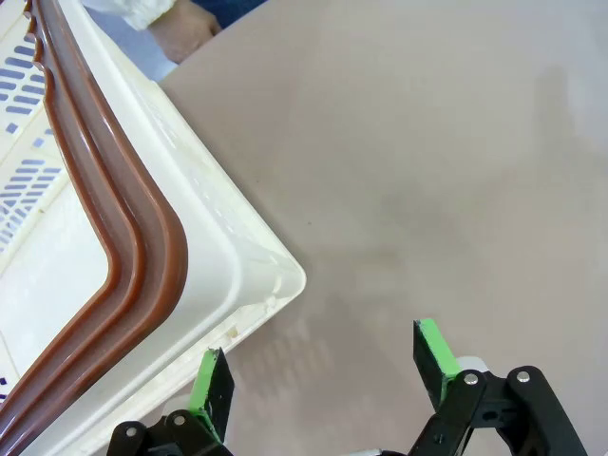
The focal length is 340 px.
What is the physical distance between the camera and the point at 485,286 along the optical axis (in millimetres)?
247

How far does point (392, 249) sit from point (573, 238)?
0.549ft

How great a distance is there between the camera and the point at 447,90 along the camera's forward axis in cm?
27.0

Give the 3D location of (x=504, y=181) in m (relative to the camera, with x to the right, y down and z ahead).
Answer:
(0.163, -0.054, 0.254)

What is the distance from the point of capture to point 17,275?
0.994 ft

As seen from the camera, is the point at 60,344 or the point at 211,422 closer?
the point at 60,344

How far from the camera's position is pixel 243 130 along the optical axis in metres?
0.28

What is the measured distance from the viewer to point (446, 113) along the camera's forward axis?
10.55 inches

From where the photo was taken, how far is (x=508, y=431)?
8.8 centimetres

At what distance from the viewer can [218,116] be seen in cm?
29.0

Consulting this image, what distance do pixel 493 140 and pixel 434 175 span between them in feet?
0.22

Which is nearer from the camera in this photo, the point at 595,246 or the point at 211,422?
the point at 211,422

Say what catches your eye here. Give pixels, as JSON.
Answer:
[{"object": "Shopping basket", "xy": [223, 261]}]

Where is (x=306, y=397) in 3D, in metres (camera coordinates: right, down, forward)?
(-0.003, 0.121, 0.256)

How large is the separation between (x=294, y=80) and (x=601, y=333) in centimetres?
36.5

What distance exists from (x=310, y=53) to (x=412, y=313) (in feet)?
0.81

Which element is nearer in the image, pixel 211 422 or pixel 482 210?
pixel 211 422

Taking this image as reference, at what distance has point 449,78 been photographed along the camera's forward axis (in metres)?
0.27
